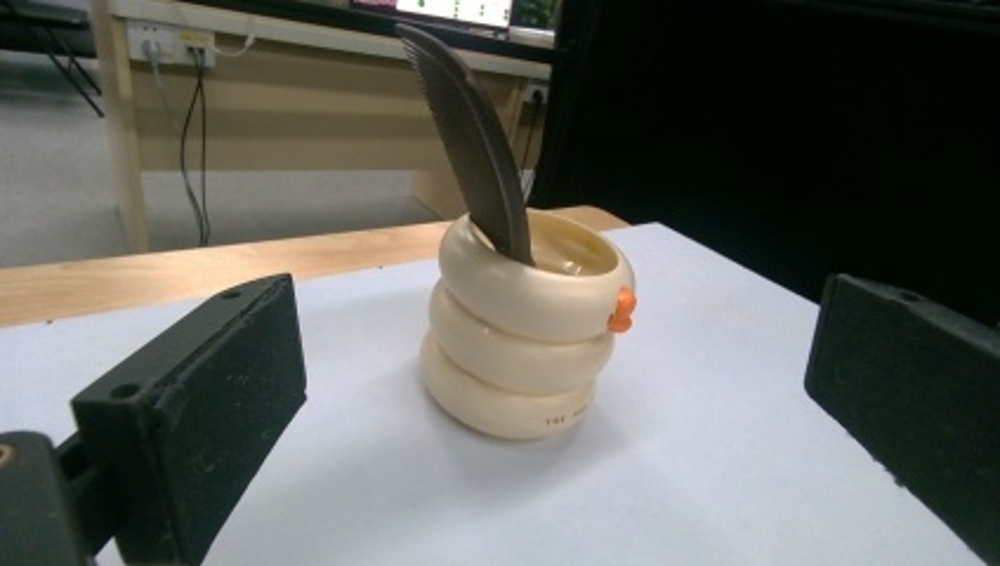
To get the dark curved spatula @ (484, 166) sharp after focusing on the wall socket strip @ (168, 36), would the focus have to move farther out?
No.
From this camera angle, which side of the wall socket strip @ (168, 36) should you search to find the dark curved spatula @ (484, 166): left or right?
Right.
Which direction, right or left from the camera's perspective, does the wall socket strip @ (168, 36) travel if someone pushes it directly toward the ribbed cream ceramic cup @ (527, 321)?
Right.
